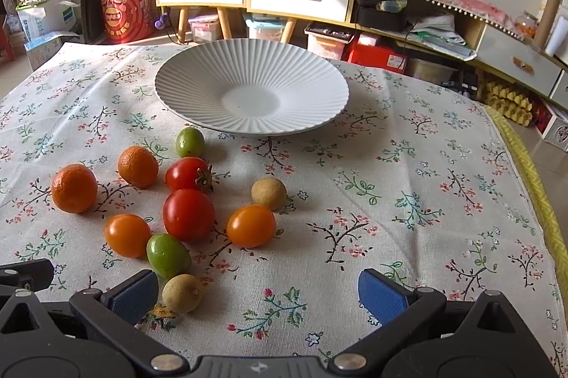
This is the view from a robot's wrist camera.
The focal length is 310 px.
**Question:** Is the red tomato at (187, 208) more than 60mm in width? Return a boolean.
**Answer:** False

**Question:** 60mm of clearance, enough for the smooth orange tomato at (252, 225)? Return a boolean.
**Answer:** True

**Question:** Report the depth value at the floral cloth at (409, 188). (Unit: mm)
**Answer:** Estimated at 255mm.

**Question:** Compute the depth of the green fruit at (168, 257) in camera coordinates. (Unit: mm)
**Answer:** About 191mm.

